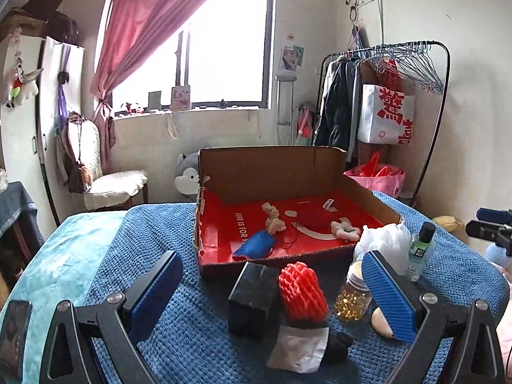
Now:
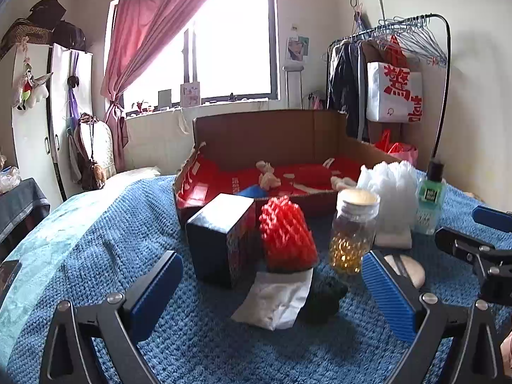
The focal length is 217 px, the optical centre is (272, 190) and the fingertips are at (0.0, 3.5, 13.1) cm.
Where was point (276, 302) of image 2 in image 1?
[301, 352]
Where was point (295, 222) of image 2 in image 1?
[313, 288]
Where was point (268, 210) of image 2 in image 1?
[289, 276]
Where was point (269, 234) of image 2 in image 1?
[292, 298]
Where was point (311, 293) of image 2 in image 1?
[329, 347]
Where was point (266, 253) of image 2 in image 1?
[287, 310]
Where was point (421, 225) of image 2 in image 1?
[408, 273]
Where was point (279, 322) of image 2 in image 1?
[307, 368]
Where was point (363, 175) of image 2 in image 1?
[365, 235]
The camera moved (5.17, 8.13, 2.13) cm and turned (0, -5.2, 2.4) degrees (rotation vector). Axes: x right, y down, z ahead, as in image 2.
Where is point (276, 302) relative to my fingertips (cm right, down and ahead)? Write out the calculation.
Match in image 1: (301, 352)
Lens distortion: too large to triangulate
Depth ≈ 15.5 cm
Right of the camera ≈ 0.4 cm
Down from the camera ≈ 8.8 cm
Offset = (right, down, depth) - fingertips = (0.4, 8.8, 15.5) - (0.0, 3.5, 13.1) = (0.4, 5.3, 2.4) cm
Would the fingertips close on that exact spot? no
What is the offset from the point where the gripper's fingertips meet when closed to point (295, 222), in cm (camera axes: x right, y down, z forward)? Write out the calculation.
Match in image 1: (313, 288)
Lens distortion: too large to triangulate
Depth ≈ 20.4 cm
Right of the camera ≈ 2.3 cm
Down from the camera ≈ 3.1 cm
Offset = (right, down, depth) - fingertips = (2.3, 3.1, 20.4) - (0.0, 3.5, 13.1) = (2.3, -0.4, 7.3) cm
Would the fingertips close on that exact spot? no
